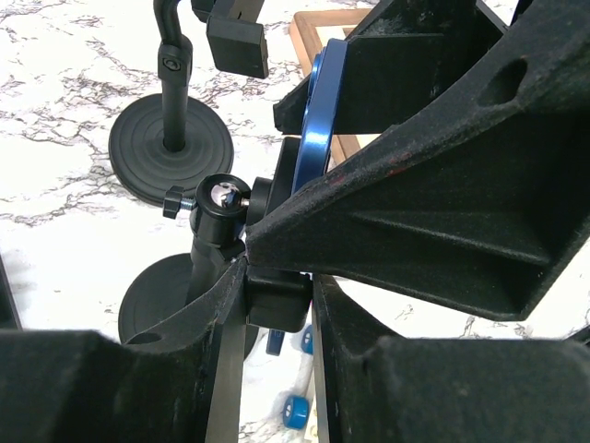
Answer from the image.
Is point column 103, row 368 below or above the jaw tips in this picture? below
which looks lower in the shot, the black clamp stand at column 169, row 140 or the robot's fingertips the robot's fingertips
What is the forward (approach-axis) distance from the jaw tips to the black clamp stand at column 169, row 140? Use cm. 17.5 cm
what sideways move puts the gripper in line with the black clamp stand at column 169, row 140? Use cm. 10.5 cm left
